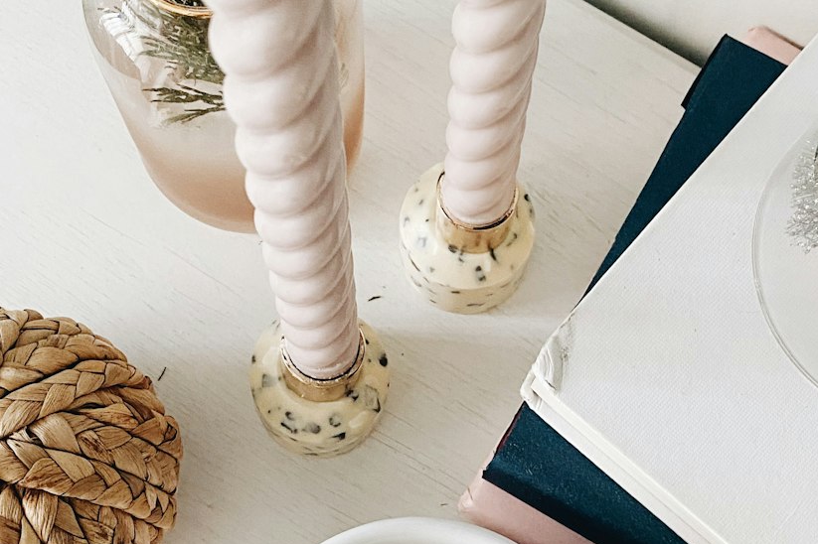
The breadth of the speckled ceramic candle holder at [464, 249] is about 4 cm.
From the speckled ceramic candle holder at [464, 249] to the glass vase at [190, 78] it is 9 cm.
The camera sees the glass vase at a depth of 41 cm.
